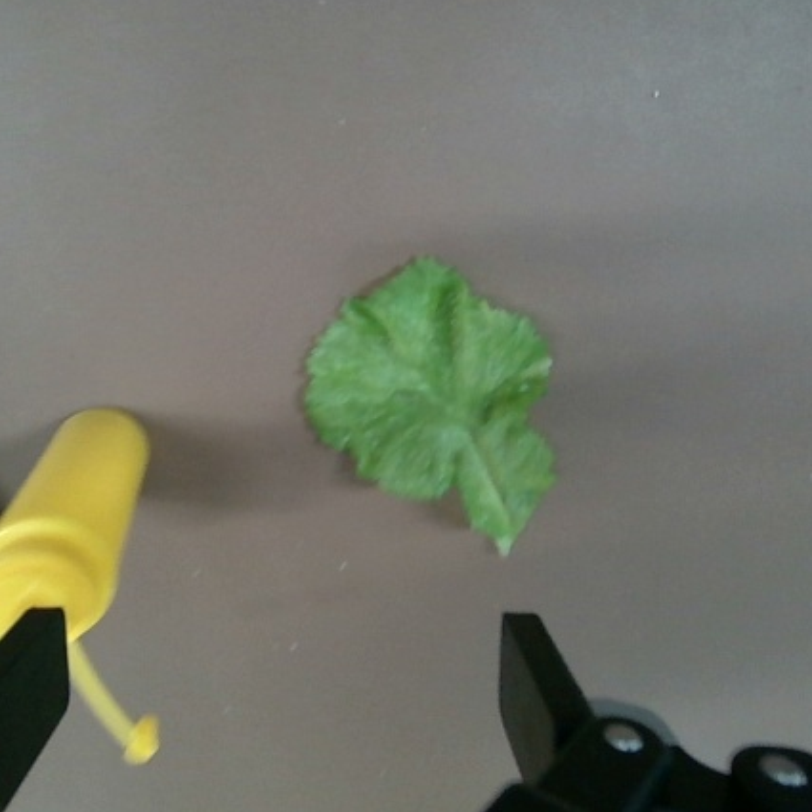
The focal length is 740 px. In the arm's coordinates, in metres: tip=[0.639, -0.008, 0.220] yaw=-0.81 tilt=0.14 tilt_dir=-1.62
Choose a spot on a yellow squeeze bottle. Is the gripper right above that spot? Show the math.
Yellow squeeze bottle: at (52, 553)
Spot straight below the gripper: (270, 381)
Gap right in the picture: about -0.075 m
Gap up in the picture: about -0.018 m
Picture right, in the arm's axes = (cos(yaw), sin(yaw)) = (cos(-0.81), sin(-0.81)) = (0.689, -0.724)
Picture up, in the arm's axes = (-sin(yaw), cos(yaw)) = (0.724, 0.689)
Move = gap right * picture right + gap up * picture up = -0.075 * (0.689, -0.724) + (-0.018) * (0.724, 0.689) = (-0.065, 0.042) m
Goal = tip + move = (0.639, -0.008) + (-0.065, 0.042) = (0.574, 0.034) m
Length of the move = sqrt((-0.065)^2 + 0.042^2) = 0.077 m
Lined up (within 0.02 m)? 0.077 >= 0.02, so no
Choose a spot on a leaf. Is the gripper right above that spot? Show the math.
Leaf: at (430, 375)
Spot straight below the gripper: (270, 381)
Gap right in the picture: about 0.082 m
Gap up in the picture: about 0.003 m
Picture right, in the arm's axes = (cos(yaw), sin(yaw)) = (cos(-0.81), sin(-0.81)) = (0.689, -0.724)
Picture up, in the arm's axes = (-sin(yaw), cos(yaw)) = (0.724, 0.689)
Move = gap right * picture right + gap up * picture up = 0.082 * (0.689, -0.724) + 0.003 * (0.724, 0.689) = (0.059, -0.057) m
Goal = tip + move = (0.639, -0.008) + (0.059, -0.057) = (0.698, -0.065) m
Length of the move = sqrt(0.059^2 + (-0.057)^2) = 0.082 m
Lined up (within 0.02 m)? 0.082 >= 0.02, so no
